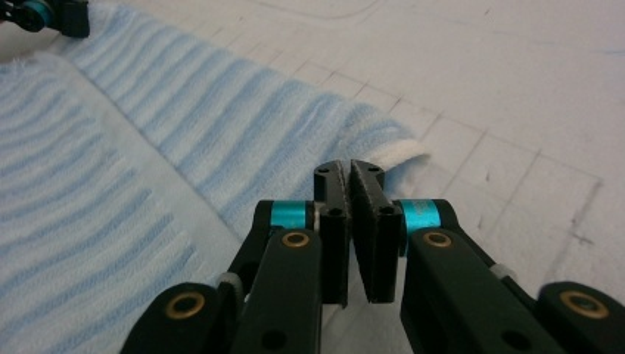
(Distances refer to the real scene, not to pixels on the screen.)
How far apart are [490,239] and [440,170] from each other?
0.100ft

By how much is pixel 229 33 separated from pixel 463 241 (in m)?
0.192

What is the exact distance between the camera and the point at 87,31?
24.0 cm

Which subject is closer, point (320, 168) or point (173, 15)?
point (320, 168)

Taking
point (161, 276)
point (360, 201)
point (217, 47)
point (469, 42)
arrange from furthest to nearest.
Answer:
point (217, 47)
point (469, 42)
point (161, 276)
point (360, 201)

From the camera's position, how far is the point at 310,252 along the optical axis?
6.4cm

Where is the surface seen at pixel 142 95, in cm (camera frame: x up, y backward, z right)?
(4.8, -18.9, -10.1)

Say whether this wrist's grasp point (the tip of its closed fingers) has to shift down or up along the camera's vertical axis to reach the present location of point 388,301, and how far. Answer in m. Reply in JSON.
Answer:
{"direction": "down", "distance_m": 0.025}

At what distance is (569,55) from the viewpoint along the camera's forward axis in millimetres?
137

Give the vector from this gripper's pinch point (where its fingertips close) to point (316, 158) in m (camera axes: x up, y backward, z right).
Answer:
(0.013, -0.008, -0.007)

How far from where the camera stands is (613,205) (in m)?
0.103

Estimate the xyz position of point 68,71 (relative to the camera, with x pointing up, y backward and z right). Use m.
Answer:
(0.075, -0.228, -0.175)

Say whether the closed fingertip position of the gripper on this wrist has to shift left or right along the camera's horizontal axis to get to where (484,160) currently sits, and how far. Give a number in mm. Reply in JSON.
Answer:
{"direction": "right", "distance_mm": 56}

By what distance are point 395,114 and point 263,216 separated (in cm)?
8.5

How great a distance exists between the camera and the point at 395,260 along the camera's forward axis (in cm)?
7.7

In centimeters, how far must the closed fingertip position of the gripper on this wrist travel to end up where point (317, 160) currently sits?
1.6

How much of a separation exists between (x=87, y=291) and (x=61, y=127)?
5.03 inches

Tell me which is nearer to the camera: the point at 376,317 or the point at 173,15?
the point at 376,317

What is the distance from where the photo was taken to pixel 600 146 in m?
0.113

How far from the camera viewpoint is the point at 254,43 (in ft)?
0.628

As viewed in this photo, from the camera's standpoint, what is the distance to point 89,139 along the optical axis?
180 millimetres

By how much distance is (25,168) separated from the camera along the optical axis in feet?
0.575

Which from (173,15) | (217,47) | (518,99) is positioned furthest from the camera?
(173,15)

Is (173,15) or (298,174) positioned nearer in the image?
(298,174)

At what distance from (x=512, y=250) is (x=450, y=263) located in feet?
0.189

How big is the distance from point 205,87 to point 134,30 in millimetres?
108

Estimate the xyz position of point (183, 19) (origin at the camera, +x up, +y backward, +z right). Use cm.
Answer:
(11.1, -22.6, -9.1)
